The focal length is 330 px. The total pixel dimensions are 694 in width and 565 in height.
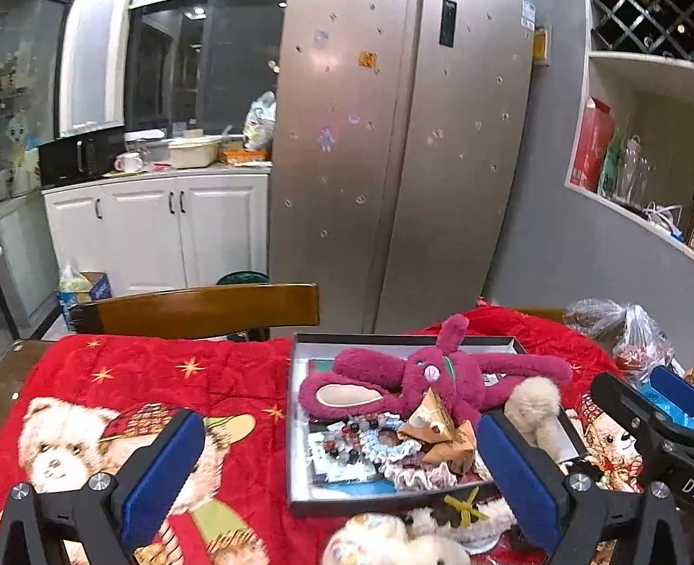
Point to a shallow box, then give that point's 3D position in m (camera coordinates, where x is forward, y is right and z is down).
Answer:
(378,504), at (0.217, 0.026, 0.173)

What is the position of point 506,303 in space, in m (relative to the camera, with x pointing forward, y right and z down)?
(1.274, 0.672, 0.078)

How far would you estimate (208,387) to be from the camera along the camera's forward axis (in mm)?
341

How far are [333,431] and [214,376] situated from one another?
16.0 cm

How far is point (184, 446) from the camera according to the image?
8.6cm

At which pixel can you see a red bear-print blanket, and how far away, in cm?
[141,387], 31.8 cm

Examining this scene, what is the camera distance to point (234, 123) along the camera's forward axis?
165.7 centimetres

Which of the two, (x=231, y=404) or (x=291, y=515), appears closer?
(x=291, y=515)

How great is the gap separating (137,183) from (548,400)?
1.714 meters

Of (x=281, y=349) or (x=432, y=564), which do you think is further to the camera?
(x=281, y=349)

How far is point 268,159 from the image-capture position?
1.515m

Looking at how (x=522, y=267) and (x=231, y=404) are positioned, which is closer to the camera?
(x=231, y=404)

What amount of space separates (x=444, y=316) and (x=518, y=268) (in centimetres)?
39.5

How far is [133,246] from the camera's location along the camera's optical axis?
4.802ft

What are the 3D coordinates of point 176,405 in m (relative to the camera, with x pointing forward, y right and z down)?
(0.310, -0.187, 0.131)

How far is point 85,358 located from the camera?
0.334 metres

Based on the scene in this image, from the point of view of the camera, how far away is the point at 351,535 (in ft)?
0.591

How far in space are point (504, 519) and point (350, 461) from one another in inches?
6.02

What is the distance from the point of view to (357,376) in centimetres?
34.2
